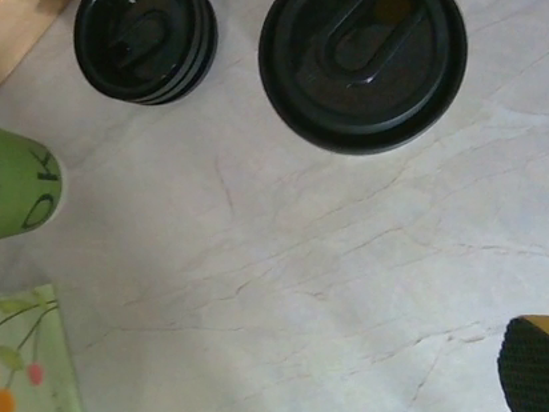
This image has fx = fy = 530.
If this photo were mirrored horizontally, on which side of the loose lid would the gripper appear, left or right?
left

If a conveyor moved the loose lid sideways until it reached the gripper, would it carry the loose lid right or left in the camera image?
right

